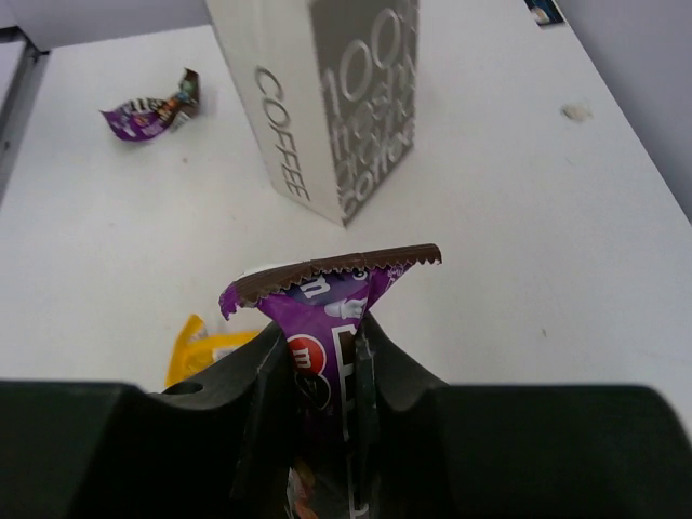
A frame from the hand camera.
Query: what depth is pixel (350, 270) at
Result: about 114 millimetres
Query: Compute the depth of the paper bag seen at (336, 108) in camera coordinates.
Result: about 304 millimetres
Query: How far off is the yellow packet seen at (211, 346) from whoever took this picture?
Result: about 321 millimetres
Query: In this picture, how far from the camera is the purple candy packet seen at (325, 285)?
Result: about 112 millimetres
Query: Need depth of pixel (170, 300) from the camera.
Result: about 396 millimetres
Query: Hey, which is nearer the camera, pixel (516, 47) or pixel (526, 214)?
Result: pixel (526, 214)
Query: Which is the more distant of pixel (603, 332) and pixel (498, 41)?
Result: pixel (498, 41)
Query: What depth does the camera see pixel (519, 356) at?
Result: about 347 millimetres
